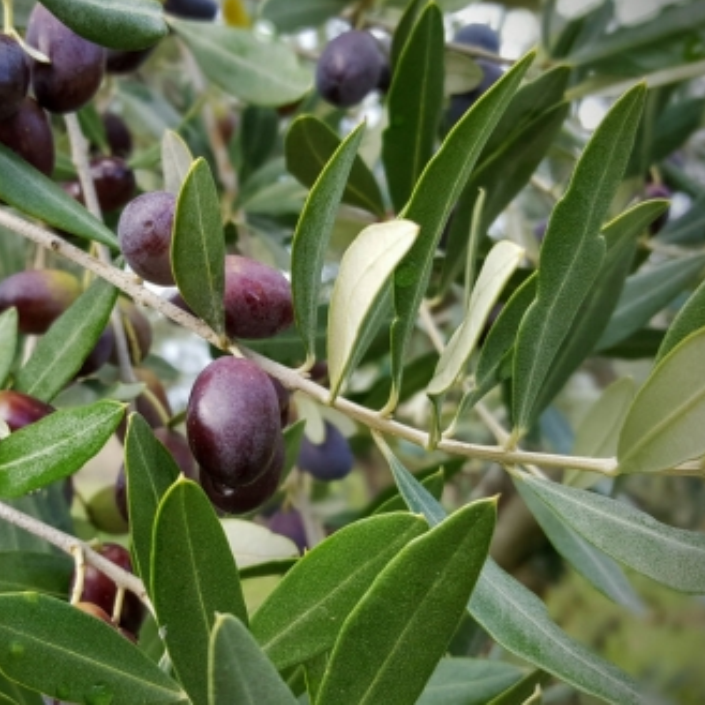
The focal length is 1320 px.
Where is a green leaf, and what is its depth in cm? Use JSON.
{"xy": [438, 206], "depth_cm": 19.6}
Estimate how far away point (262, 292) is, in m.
0.21
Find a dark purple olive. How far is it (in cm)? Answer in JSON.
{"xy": [232, 421], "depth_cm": 19.3}
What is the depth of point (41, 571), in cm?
24.0
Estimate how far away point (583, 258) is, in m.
0.20
